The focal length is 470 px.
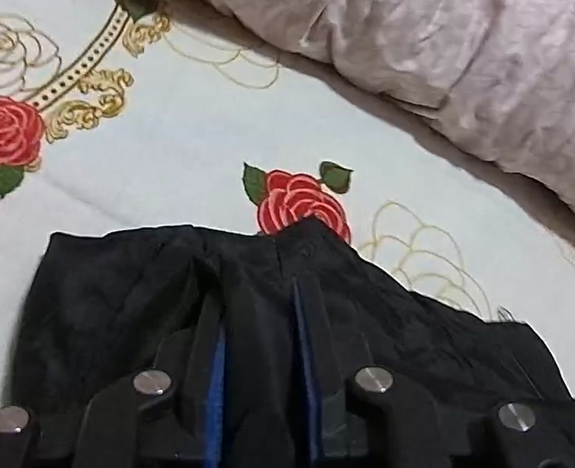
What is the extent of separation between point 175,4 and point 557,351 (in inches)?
23.40

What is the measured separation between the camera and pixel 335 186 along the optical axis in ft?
1.386

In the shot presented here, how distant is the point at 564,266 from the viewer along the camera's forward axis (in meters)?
0.595

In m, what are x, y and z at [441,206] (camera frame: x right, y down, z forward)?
(0.169, -0.027, 0.498)

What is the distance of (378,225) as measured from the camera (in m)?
0.429

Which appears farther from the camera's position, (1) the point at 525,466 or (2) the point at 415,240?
(2) the point at 415,240

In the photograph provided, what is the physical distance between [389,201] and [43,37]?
13.87 inches

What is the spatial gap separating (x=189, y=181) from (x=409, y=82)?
0.904ft

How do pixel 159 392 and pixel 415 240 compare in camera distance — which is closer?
pixel 159 392

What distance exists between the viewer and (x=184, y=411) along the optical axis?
0.242 feet

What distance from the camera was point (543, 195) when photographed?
64.4 centimetres

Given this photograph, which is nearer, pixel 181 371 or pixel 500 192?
pixel 181 371

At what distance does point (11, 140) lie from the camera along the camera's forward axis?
0.278 metres

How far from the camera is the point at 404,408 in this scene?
0.073m

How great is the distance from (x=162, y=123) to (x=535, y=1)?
447 millimetres

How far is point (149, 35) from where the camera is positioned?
38.6 cm

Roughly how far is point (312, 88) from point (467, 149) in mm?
227

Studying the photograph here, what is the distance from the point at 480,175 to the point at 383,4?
0.271 meters

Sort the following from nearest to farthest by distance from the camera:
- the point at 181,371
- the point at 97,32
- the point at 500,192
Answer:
the point at 181,371 < the point at 97,32 < the point at 500,192

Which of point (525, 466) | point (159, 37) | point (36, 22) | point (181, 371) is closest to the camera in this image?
point (525, 466)

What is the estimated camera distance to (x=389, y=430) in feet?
0.223

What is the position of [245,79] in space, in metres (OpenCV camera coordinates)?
(-0.039, -0.146, 0.426)

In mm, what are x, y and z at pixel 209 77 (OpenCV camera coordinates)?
(-70, -140, 401)
